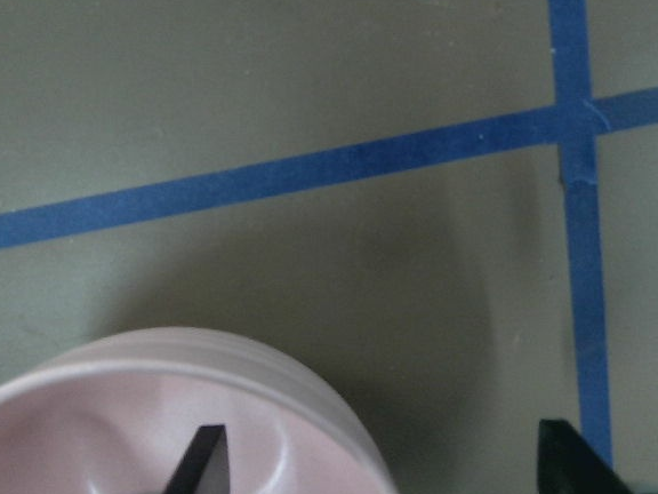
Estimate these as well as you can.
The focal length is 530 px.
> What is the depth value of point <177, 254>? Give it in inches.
Point <177, 254> sits about 6.2 in away.
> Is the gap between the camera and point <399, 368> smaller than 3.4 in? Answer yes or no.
No
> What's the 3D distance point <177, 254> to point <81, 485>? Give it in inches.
About 3.0 in apart.
